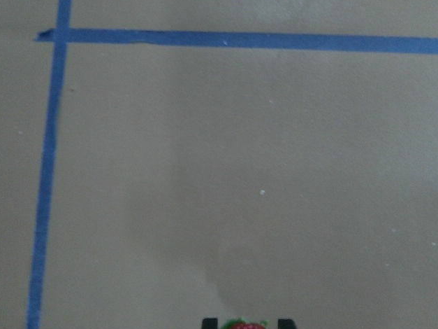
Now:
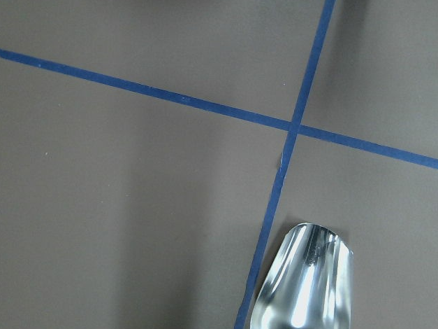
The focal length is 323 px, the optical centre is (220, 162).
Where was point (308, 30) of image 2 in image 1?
out of view
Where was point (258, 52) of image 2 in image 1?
out of view
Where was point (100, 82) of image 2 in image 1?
[342, 49]
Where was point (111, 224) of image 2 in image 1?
[412, 305]
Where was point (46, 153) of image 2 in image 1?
[262, 191]
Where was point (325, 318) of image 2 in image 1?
out of view
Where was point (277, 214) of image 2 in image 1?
out of view
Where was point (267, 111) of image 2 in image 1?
out of view
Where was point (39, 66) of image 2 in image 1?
[226, 43]
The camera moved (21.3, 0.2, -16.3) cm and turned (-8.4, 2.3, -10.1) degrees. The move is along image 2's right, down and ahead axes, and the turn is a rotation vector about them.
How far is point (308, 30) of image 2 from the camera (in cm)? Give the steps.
In image 1: out of view, so can't triangulate
Estimated depth: about 33.8 cm
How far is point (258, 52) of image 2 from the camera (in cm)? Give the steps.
In image 1: out of view, so can't triangulate
Estimated depth: about 34.2 cm
